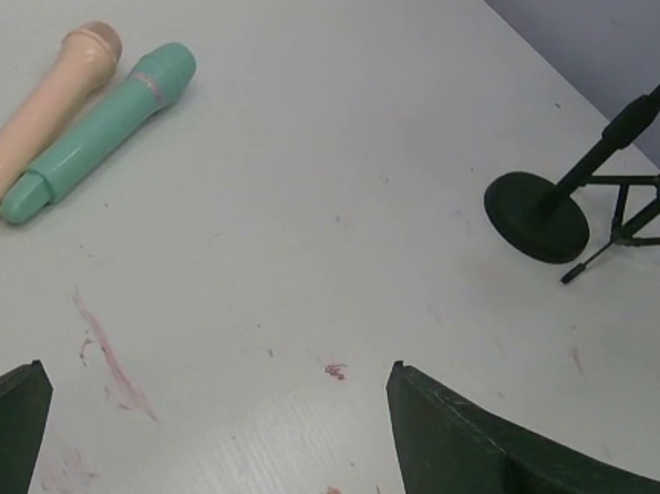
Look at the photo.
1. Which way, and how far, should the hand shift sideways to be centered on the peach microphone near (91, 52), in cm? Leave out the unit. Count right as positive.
-12.0
